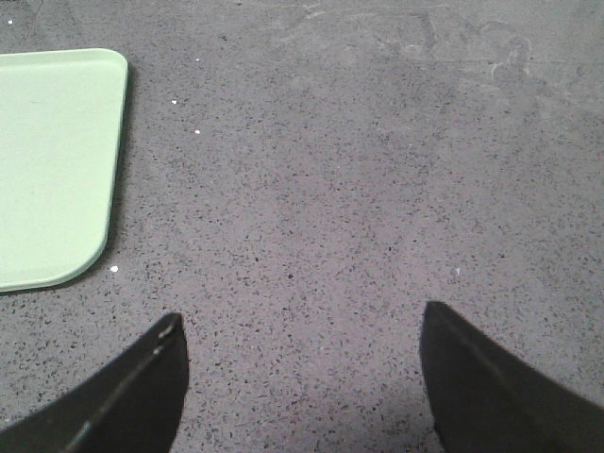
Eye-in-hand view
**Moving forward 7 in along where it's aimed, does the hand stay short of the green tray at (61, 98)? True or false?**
True

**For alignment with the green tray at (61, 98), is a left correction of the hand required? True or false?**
True

